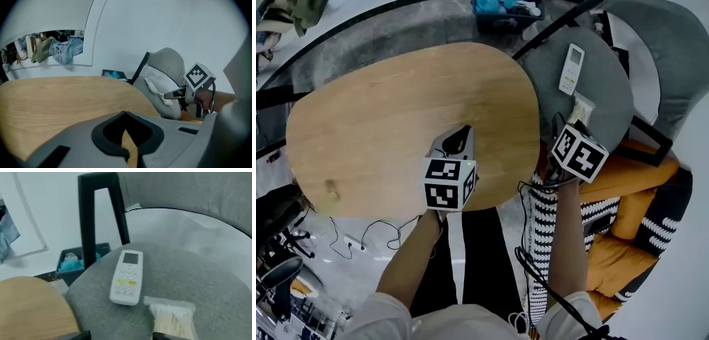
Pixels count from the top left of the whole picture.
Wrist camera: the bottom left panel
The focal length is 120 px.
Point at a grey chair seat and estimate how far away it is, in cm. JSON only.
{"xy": [217, 298], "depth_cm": 21.0}
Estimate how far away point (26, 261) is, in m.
0.65
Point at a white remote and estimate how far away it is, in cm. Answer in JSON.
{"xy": [126, 277], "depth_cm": 22.3}
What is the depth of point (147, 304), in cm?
19.5
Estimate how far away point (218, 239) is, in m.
0.58
